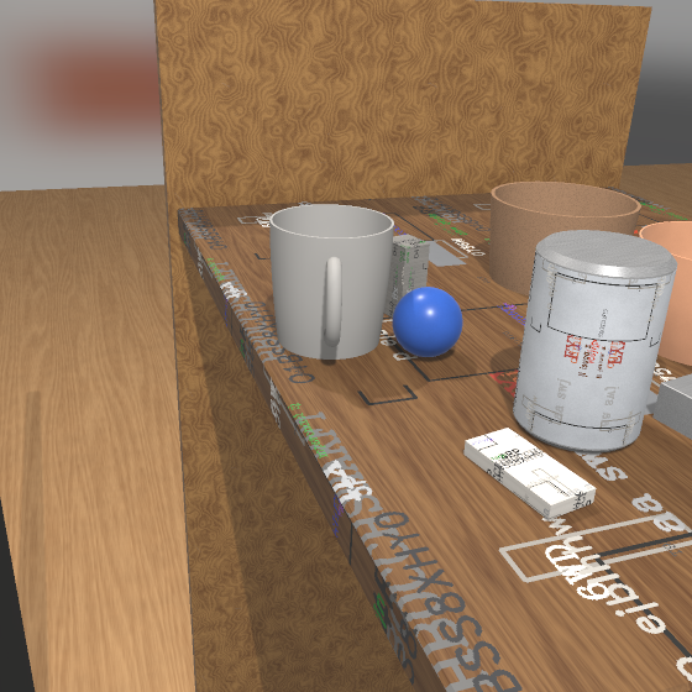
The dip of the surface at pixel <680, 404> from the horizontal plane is 90°.
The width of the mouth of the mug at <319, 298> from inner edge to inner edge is 8.2 centimeters.
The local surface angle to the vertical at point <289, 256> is 2°.
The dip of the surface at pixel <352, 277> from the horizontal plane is 87°.
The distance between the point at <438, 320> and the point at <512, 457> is 13.2 centimeters.
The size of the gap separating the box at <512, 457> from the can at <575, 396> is 1.5 centimeters.
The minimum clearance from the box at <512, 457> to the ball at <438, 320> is 9.7 centimeters.
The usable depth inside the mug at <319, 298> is 8.2 centimeters.
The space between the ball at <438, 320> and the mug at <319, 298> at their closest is 0.8 centimeters.
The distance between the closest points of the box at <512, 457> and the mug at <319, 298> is 11.5 centimeters.
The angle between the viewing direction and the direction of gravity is 65°.
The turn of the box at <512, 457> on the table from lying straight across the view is 60°.
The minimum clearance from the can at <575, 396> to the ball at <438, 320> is 6.1 centimeters.
